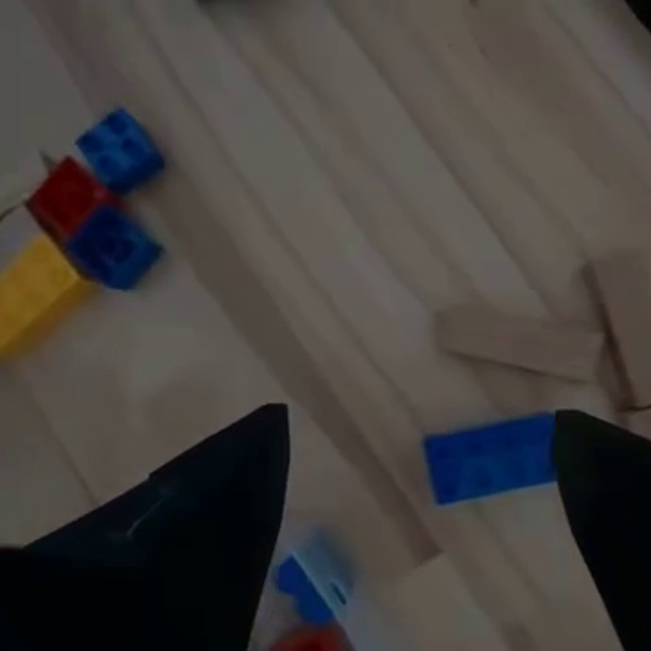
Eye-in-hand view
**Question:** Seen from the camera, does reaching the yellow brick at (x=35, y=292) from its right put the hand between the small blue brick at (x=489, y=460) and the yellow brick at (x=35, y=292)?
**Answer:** yes

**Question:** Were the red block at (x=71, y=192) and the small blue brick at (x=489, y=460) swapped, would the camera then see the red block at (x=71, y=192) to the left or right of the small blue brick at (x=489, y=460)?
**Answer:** right

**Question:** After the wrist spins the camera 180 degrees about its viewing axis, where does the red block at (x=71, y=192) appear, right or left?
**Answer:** right

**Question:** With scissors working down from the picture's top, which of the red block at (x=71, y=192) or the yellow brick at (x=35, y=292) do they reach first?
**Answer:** the red block

